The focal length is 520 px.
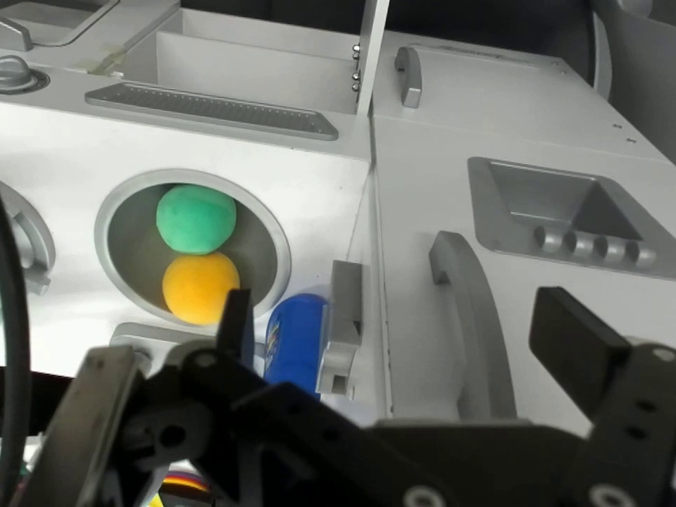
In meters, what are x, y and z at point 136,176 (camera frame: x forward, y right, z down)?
(0.373, -0.149, -0.057)

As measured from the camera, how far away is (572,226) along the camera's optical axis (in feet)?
1.399

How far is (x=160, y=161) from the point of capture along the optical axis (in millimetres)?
367

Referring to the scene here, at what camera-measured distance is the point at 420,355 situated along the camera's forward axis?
22.8 cm

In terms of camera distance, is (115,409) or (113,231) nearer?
(115,409)

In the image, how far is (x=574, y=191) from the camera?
0.419 meters

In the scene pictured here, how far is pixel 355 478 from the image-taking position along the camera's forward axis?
2.95 inches

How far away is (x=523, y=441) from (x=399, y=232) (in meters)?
0.214

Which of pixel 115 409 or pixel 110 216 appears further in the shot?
pixel 110 216

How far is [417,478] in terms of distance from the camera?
7.5 cm

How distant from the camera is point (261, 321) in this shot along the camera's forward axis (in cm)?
45.2

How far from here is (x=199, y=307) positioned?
425 millimetres

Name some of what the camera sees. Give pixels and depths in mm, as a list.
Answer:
- blue soap bottle (297,338): 379 mm
- green ball (197,220): 408 mm
- yellow ball (201,285): 422 mm
- round grey sink (260,242): 421 mm

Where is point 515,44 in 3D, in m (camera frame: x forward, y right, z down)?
(0.724, 0.240, -0.286)

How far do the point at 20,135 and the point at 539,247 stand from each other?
1.185ft

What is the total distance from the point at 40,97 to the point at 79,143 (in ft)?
0.147

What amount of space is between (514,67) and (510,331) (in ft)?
1.579
